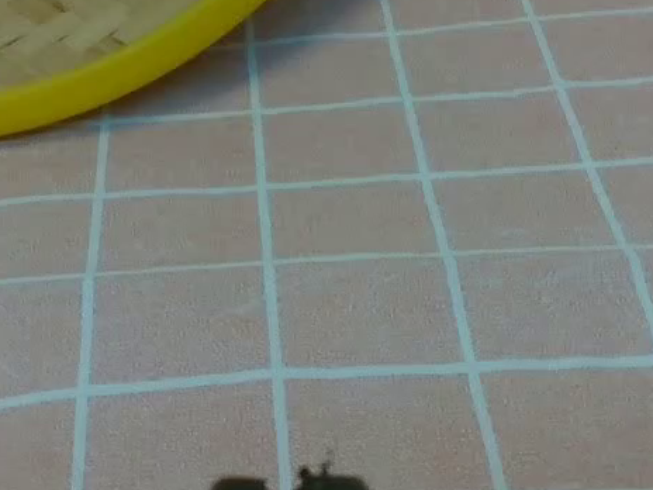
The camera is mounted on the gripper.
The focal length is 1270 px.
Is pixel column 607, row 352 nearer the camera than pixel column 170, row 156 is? yes
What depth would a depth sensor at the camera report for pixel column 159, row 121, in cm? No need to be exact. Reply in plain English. Pixel column 159, row 121 sits about 39 cm away.
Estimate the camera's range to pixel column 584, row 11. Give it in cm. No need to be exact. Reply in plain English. Its depth is about 44 cm.
